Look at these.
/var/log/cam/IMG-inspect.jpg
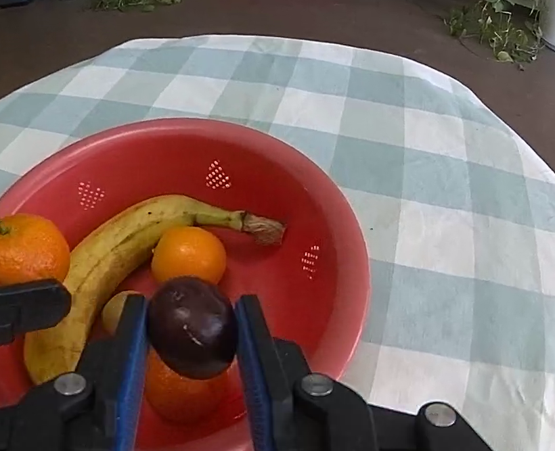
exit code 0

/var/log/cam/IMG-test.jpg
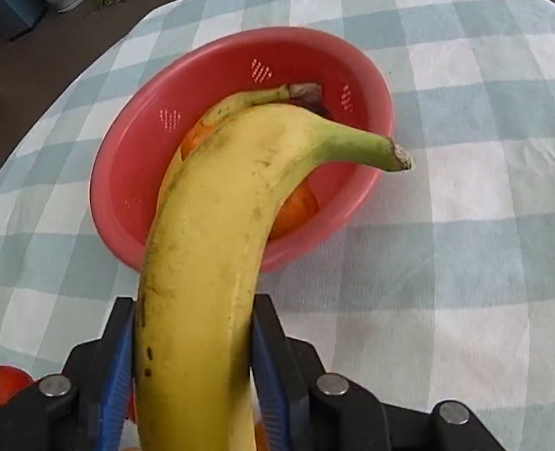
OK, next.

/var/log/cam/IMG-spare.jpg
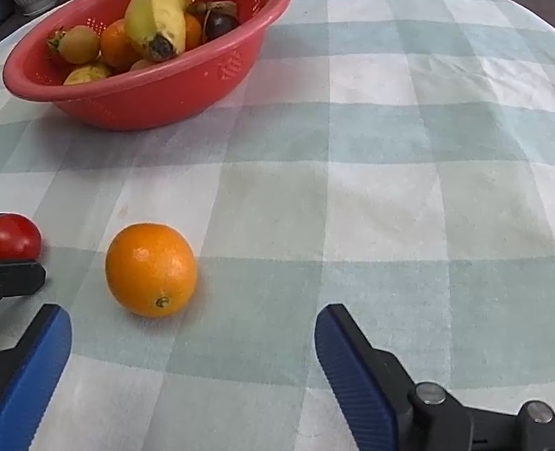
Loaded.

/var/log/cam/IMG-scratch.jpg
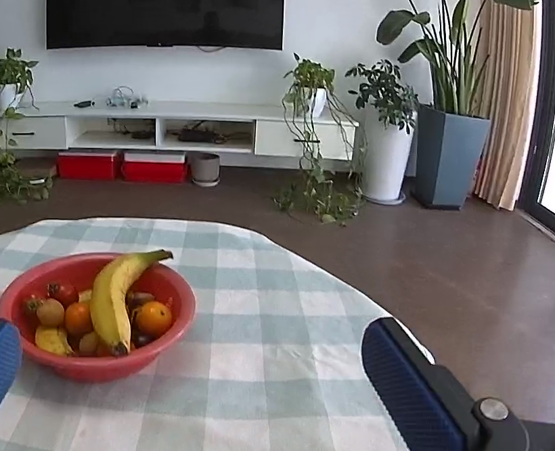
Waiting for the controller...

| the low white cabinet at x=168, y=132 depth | 218.7 cm. |
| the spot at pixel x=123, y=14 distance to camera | 194.3 cm. |
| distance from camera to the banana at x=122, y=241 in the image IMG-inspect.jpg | 21.4 cm. |
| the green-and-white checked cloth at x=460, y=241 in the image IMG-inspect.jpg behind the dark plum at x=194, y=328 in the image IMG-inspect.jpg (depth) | 14.8 cm. |
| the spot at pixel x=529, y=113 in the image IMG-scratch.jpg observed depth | 212.7 cm. |
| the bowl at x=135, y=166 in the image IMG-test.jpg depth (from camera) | 28.1 cm. |
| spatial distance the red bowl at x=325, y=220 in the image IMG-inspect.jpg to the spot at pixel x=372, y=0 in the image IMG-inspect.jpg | 178.9 cm. |
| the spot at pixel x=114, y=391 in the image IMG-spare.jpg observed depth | 14.3 cm. |
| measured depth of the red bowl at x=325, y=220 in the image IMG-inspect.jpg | 19.5 cm. |
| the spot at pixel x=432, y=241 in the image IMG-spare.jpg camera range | 16.9 cm. |
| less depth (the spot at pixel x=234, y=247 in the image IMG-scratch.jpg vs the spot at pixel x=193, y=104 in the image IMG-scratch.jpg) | The spot at pixel x=234, y=247 in the image IMG-scratch.jpg. |
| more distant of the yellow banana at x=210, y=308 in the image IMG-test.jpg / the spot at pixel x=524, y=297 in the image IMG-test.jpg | The spot at pixel x=524, y=297 in the image IMG-test.jpg. |
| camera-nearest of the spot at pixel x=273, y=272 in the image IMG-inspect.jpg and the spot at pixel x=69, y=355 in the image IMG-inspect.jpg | The spot at pixel x=69, y=355 in the image IMG-inspect.jpg. |
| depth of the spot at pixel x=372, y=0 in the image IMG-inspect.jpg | 162.7 cm. |
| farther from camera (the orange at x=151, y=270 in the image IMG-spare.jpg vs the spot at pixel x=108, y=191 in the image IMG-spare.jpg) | The spot at pixel x=108, y=191 in the image IMG-spare.jpg. |
